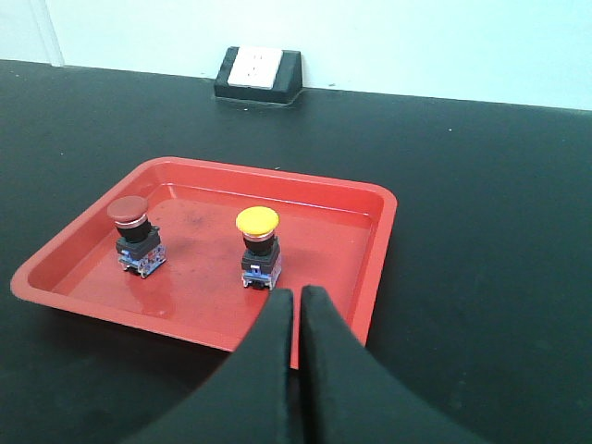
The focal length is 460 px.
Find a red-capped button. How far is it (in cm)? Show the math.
Location: (128, 208)
Endpoints: (107, 209), (146, 209)
Size in pixels = 146 - 107 = 39 px
Real size ≈ 3.7 cm
Distance from the camera = focal length * real size / size in pixels = 460 * 3.7 / 39 = 43.6 cm
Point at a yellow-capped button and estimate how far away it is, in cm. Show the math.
Location: (255, 221)
Endpoints: (236, 221), (278, 221)
Size in pixels = 278 - 236 = 42 px
Real size ≈ 3.8 cm
Distance from the camera = focal length * real size / size in pixels = 460 * 3.8 / 42 = 41.6 cm
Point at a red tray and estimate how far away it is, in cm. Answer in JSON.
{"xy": [336, 222], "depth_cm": 53.2}
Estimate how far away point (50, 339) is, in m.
0.41
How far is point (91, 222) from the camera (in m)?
0.50
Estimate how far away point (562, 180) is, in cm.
59.0
